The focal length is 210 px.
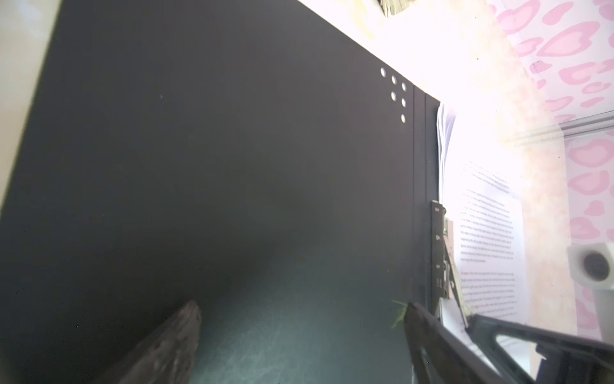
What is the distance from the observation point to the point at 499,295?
272 mm

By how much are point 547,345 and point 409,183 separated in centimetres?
14.1

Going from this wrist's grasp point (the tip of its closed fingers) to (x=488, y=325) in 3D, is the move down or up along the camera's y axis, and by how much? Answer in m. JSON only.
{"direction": "down", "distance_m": 0.046}

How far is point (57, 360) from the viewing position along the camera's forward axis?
7.5 centimetres

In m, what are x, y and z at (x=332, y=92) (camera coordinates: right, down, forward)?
(0.022, -0.066, 0.154)

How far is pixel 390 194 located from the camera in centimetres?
17.7

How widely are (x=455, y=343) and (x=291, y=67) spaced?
148 millimetres

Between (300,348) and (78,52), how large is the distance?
0.547 feet

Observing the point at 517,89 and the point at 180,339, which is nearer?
the point at 180,339

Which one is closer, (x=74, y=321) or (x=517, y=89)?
(x=74, y=321)

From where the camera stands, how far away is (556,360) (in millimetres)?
156

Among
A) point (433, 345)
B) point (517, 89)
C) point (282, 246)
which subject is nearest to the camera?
point (433, 345)

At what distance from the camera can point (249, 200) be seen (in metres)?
0.12

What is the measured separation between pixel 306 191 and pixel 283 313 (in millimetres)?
67

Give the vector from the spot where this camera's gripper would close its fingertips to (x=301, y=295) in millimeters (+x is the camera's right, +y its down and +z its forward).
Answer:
(1, 7, 33)

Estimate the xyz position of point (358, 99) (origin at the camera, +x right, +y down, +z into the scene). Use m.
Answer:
(0.044, -0.066, 0.167)

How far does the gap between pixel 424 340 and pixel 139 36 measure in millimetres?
167

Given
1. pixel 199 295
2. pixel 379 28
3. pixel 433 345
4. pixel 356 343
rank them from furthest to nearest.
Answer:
pixel 379 28 > pixel 356 343 > pixel 199 295 > pixel 433 345

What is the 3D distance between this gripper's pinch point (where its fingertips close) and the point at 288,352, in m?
0.04

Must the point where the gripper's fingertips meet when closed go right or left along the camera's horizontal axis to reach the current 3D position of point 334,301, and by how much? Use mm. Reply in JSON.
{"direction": "right", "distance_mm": 22}

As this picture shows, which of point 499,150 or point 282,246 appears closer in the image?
point 282,246

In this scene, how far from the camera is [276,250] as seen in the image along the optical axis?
122mm

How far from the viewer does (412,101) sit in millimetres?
207

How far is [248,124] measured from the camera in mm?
120

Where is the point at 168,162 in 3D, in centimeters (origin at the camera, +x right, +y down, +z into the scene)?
(-6.1, -1.2, 9.8)

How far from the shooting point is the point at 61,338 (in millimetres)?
76

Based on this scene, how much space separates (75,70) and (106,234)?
0.202ft
